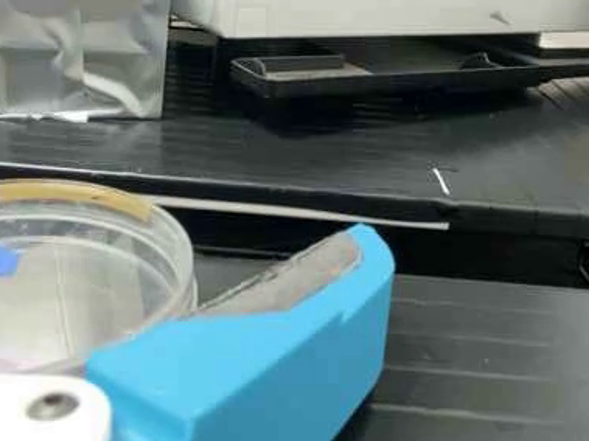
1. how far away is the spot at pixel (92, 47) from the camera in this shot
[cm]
31.8 centimeters.
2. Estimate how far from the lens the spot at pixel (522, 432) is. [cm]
15.5 centimeters.
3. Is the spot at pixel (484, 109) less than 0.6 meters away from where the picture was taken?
Yep.
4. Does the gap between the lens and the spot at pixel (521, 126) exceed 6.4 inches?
Yep.
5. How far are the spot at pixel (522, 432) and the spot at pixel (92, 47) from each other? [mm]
255 millimeters.
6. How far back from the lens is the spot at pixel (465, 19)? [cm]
41.8 centimeters.
